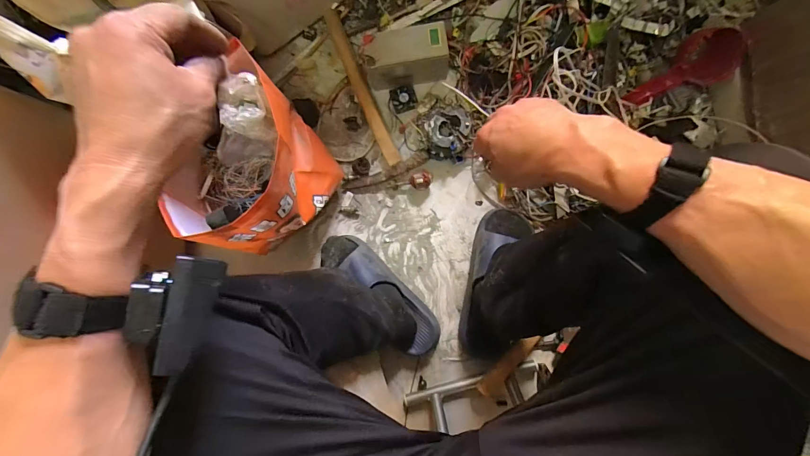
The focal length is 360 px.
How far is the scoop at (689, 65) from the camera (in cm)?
63.8
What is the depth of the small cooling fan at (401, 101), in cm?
71.2
